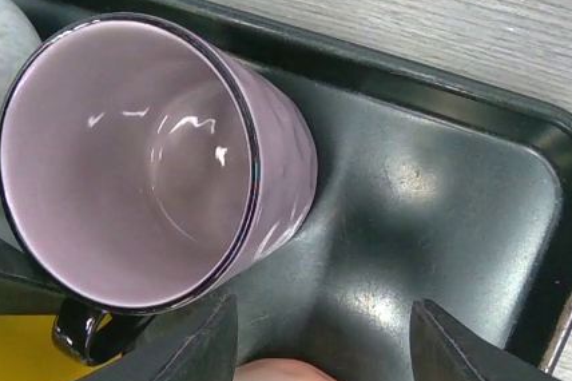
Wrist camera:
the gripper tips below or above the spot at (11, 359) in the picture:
above
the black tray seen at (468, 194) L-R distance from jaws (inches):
right 2
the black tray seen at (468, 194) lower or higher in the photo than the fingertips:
higher
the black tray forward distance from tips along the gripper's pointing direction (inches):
3
